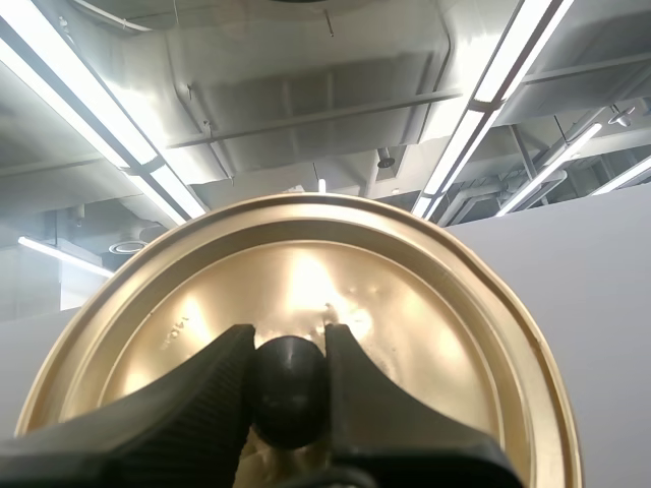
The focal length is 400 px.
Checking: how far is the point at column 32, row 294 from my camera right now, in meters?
Roughly 3.073 m
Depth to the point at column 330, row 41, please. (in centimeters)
Roughly 177.1 cm
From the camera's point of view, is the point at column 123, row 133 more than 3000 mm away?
No
